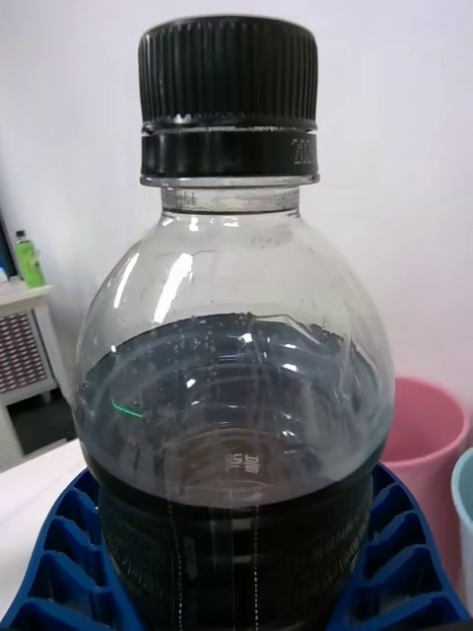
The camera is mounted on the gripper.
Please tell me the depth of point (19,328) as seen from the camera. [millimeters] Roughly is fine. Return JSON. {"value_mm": 2946}
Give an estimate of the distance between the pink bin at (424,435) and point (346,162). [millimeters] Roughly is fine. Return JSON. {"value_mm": 306}
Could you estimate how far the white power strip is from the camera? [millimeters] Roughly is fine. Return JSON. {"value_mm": null}
